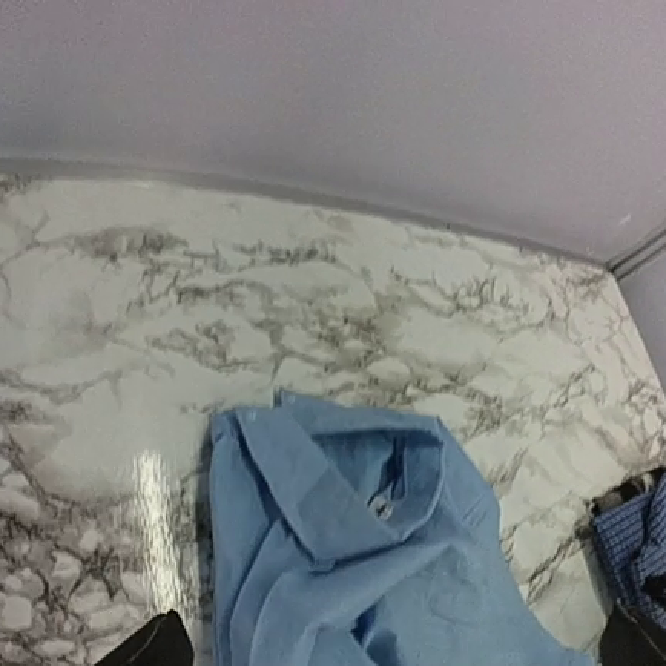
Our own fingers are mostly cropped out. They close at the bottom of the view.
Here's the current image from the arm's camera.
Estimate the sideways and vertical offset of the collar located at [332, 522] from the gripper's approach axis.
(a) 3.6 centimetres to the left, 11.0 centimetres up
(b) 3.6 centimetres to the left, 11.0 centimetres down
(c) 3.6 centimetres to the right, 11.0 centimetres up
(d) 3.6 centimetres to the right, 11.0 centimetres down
b

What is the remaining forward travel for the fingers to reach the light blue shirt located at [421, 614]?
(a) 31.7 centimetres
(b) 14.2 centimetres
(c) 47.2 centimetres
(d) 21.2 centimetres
b

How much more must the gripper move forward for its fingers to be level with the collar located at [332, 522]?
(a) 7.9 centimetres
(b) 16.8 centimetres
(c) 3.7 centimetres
b

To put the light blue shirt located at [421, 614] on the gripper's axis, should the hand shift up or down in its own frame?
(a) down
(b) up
a

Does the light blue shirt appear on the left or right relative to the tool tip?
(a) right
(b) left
a

